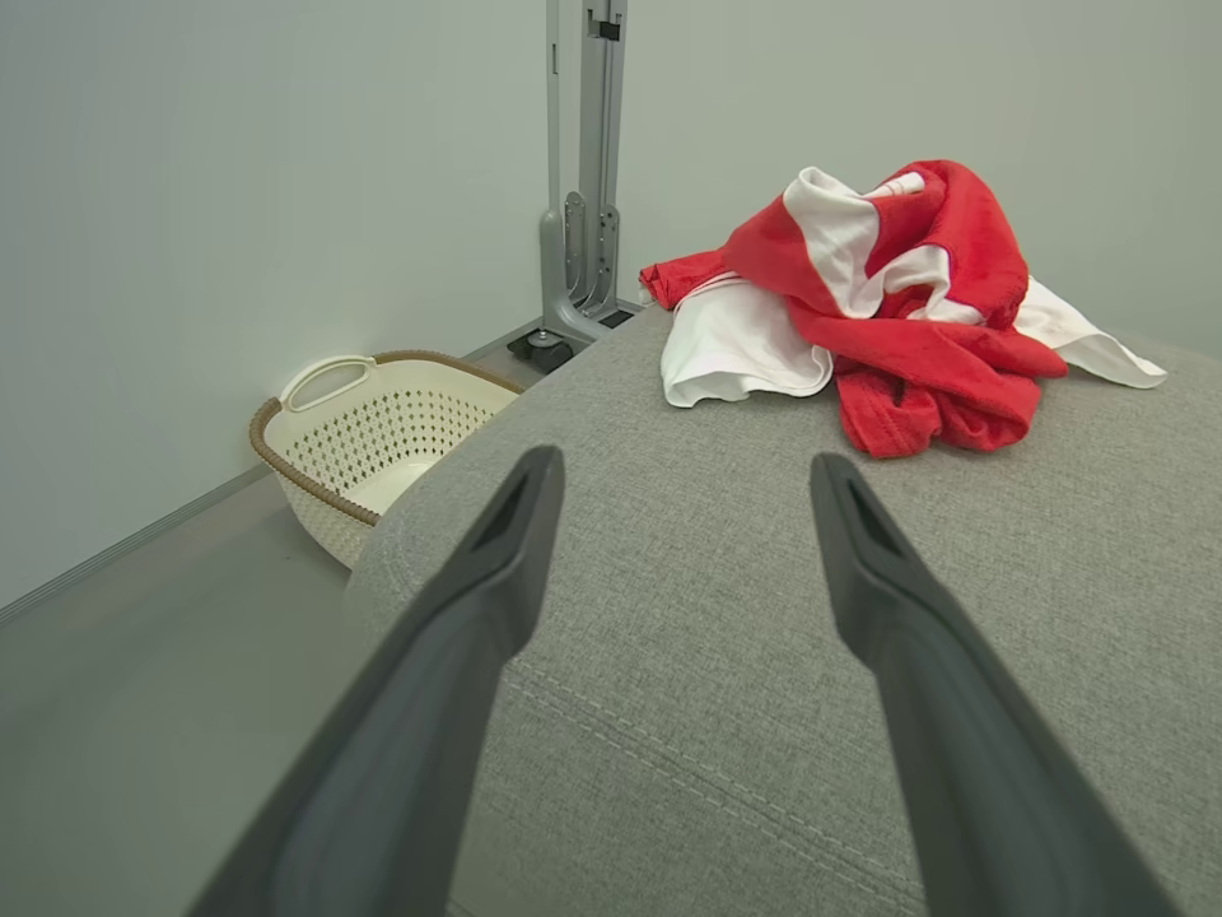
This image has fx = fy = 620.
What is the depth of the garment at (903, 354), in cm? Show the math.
Real span ≈ 13.3 cm
Opposite edges: (895, 176), (909, 454)
Span in pixels = √((909 − 895)² + (454 − 176)²) = 278 px
Distance from the camera = focal length × real span / span in pixels = 620 × 13.3 / 278 = 29.7 cm
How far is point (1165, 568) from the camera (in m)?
0.249
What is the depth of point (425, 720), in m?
0.064
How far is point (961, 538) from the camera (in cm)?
25.7
